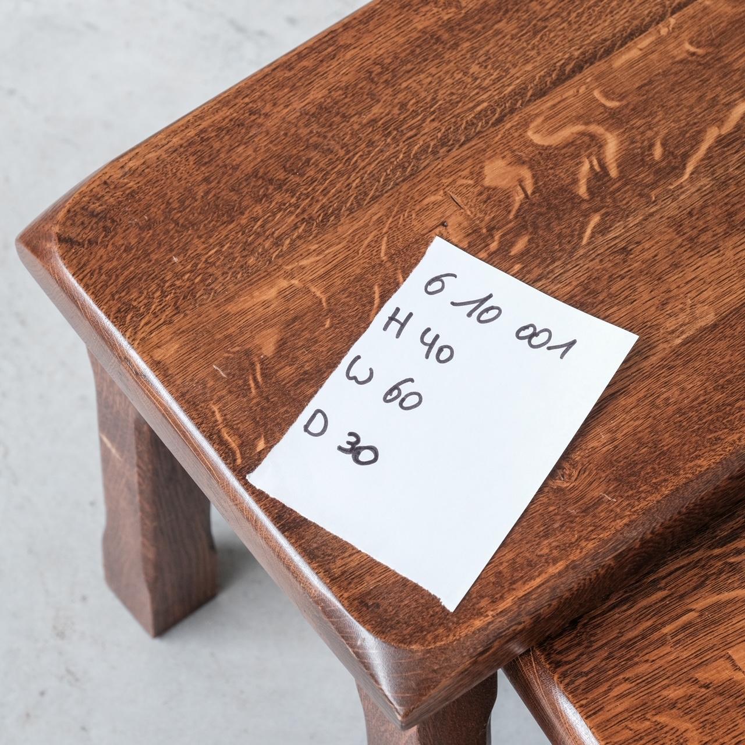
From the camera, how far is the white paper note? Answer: 675mm.
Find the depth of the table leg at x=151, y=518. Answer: 915mm.
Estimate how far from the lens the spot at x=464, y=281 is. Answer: 707mm.
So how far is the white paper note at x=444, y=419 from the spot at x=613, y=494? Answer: 77mm.
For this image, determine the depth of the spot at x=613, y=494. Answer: 655mm.
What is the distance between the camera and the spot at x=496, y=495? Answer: 656mm.
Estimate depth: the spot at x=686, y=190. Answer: 725mm.
